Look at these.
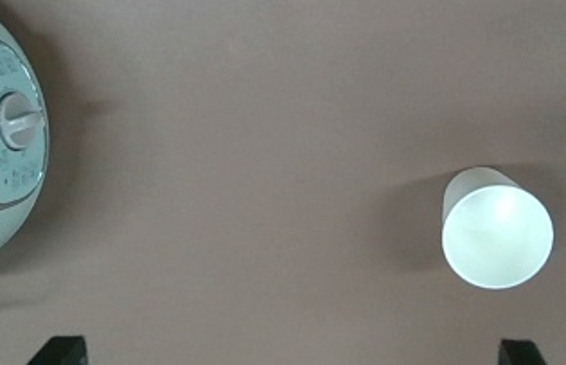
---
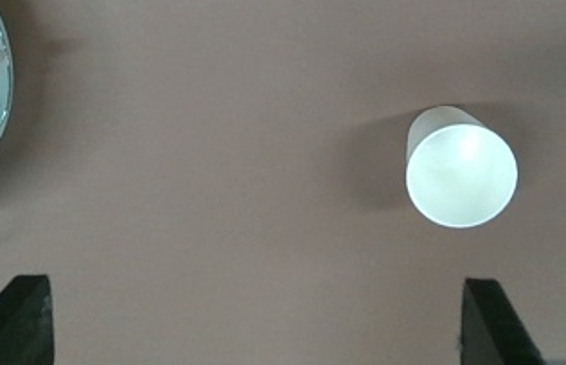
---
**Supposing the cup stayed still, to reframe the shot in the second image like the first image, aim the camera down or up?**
up

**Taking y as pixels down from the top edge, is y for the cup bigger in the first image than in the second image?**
yes

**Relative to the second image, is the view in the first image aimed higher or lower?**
higher

